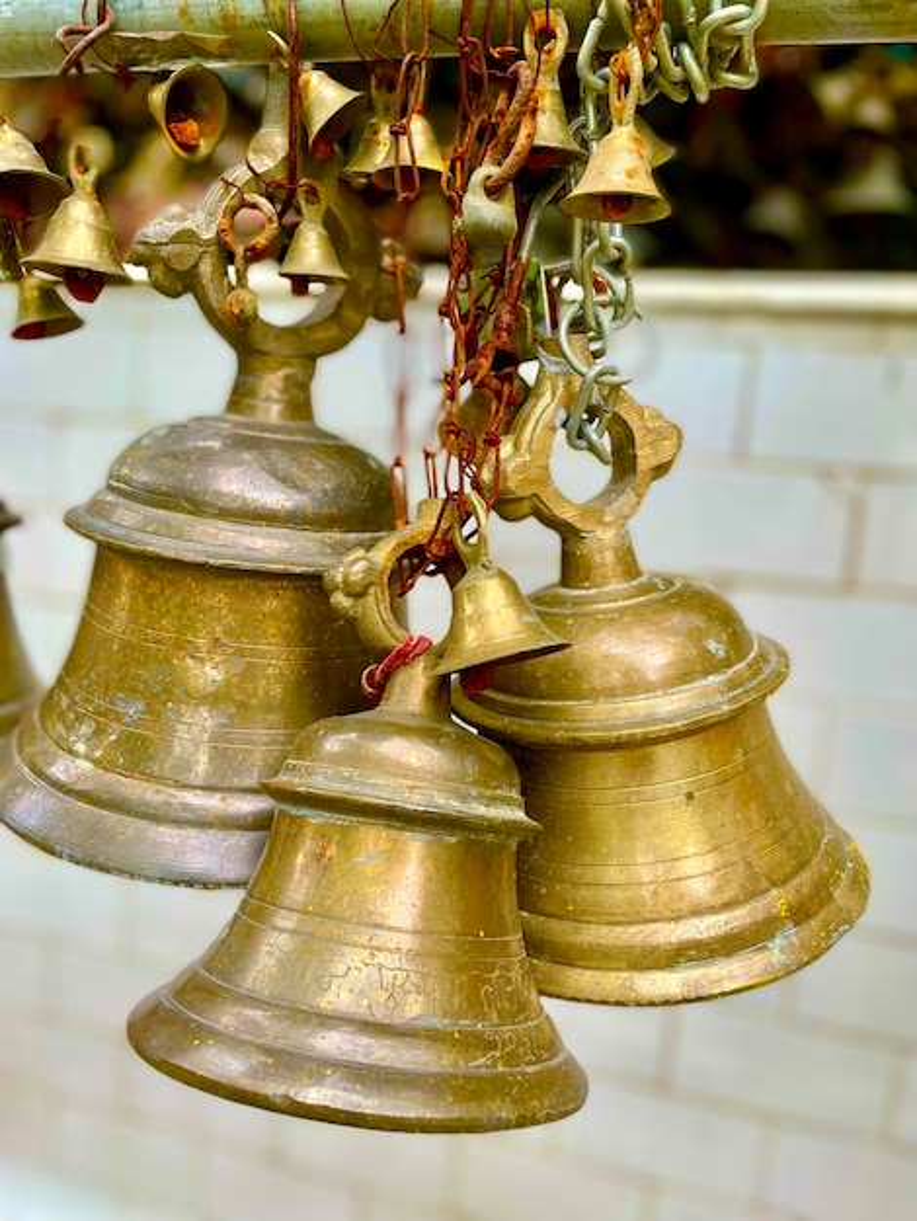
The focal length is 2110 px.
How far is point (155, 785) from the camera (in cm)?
101.7
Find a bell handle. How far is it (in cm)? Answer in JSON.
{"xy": [537, 449], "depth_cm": 94.8}
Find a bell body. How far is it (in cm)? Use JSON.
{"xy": [375, 943], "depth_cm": 89.7}
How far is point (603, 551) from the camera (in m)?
0.997
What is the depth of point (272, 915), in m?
0.918
